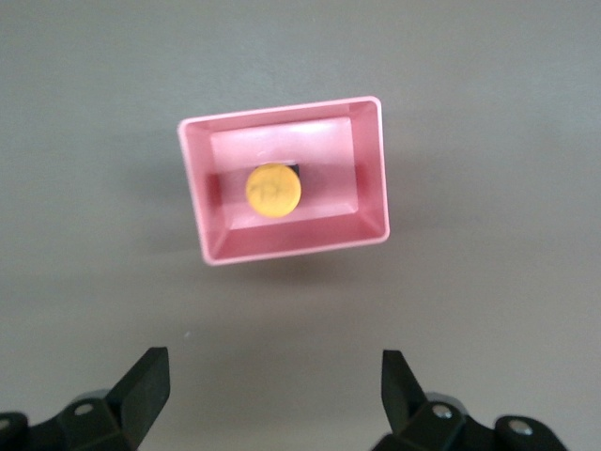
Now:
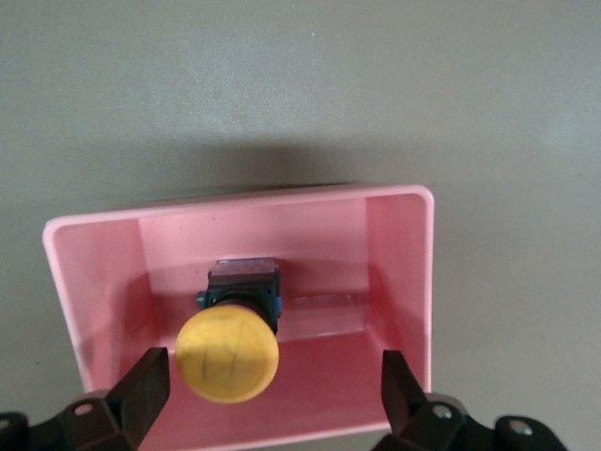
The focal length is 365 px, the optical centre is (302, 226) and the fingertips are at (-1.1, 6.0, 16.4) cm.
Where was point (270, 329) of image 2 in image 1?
[295, 176]
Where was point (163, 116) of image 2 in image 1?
[226, 74]
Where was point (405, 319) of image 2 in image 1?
[373, 183]
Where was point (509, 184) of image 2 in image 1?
[443, 111]
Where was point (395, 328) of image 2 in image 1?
[370, 196]
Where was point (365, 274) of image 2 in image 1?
[353, 173]
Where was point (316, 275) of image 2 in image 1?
[322, 176]
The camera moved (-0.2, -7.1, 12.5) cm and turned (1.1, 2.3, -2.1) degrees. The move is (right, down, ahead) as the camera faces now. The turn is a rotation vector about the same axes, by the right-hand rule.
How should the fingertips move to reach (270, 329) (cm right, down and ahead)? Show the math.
In image 1: (295, 176)
Lens distortion: small
Without the rotation = (295, 176) rotated by (-1.1, -2.3, 2.1) degrees = (282, 183)
Shift in y = 183 − 329 = -146 px
Pixels from centre = 183 − 226 = -43 px
Depth = (focal length × move down − pixels from centre × move ahead) / shift = (365 × (-7.1) − (-43) × 12.5) / (-146) = (-2591.5 − (-537.5)) / (-146) = -2054 / (-146) = 14.1 cm
Right of the camera = (x − centre x) × depth / focal length = (270 − 302) × 14.1 / 365 = -1.2 cm
Down from the camera = (y − centre y) × depth / focal length = (329 − 226) × 14.1 / 365 = 4.0 cm
From the fingertips = (right, down, depth) − fingertips = (-1.2, 4.0, 14.1) − (-1.1, 6.0, 16.4) = (-0.1, -2.0, -2.3) cm
If I closed now, would that point be between the fingertips? no
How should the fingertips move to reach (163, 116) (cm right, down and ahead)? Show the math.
In image 1: (226, 74)
Lens distortion: small
Without the rotation = (226, 74) rotated by (-1.1, -2.3, 2.1) degrees = (217, 78)
Shift in x = 217 − 163 = 54 px
Pixels from centre = 217 − 302 = -85 px
Depth = (focal length × move right − pixels from centre × move ahead) / shift = (365 × (-0.2) − (-85) × 12.5) / 54 = (-73 − (-1062.5)) / 54 = 989.5 / 54 = 18.3 cm
Right of the camera = (x − centre x) × depth / focal length = (163 − 302) × 18.3 / 365 = -7.0 cm
Down from the camera = (y − centre y) × depth / focal length = (116 − 226) × 18.3 / 365 = -5.5 cm
From the fingertips = (right, down, depth) − fingertips = (-7.0, -5.5, 18.3) − (-1.1, 6.0, 16.4) = (-5.9, -11.5, 1.9) cm
If I closed now, would that point be between the fingertips? no
